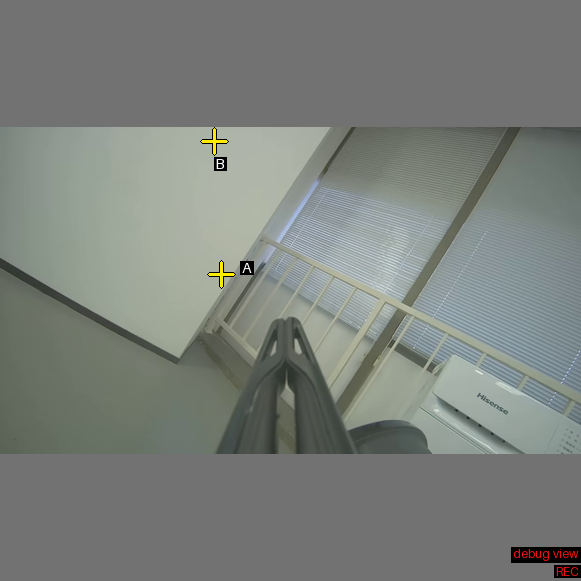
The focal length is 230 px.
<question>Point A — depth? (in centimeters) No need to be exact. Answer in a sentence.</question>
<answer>In this image, the depth of point A is roughly 112 cm.</answer>
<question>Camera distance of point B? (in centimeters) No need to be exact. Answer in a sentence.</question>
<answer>The z-distance from the camera to point B is 101 cm.</answer>
